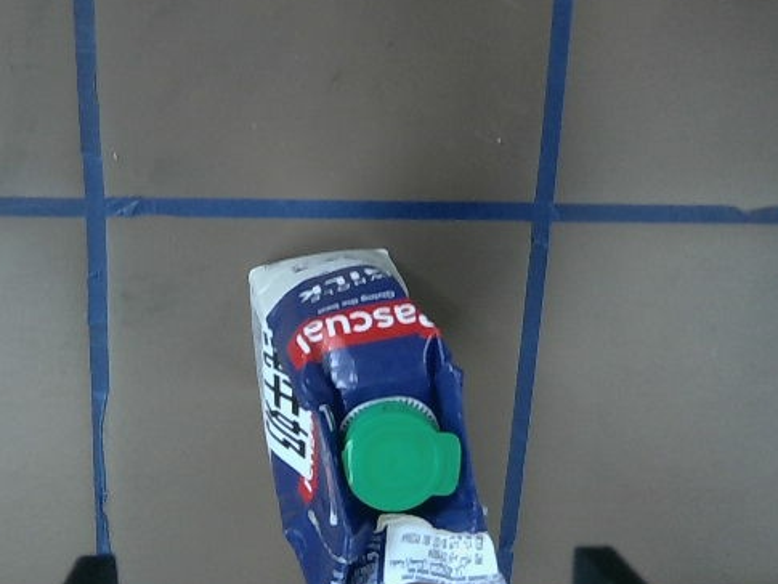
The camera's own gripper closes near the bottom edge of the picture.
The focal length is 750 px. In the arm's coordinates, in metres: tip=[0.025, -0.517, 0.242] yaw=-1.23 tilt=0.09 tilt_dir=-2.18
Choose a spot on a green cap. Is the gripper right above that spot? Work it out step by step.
Green cap: pixel (401, 461)
Where the gripper would land: (315, 454)
Error right in the picture ≈ 0.025 m
Error up in the picture ≈ -0.001 m
Picture right, in the arm's axes = (cos(yaw), sin(yaw)) = (cos(-1.23), sin(-1.23)) = (0.334, -0.942)
Picture up, in the arm's axes = (-sin(yaw), cos(yaw)) = (0.942, 0.334)
Move = error right × picture right + error up × picture up = 0.025 × (0.334, -0.942) + (-0.001) × (0.942, 0.334) = (0.007, -0.024) m
New position = tip + move = (0.025, -0.517) + (0.007, -0.024) = (0.032, -0.541) m
Distance to move = √(0.007² + (-0.024)²) = 0.025 m
Lined up (within 0.02 m)? 0.025 ≥ 0.02, so no
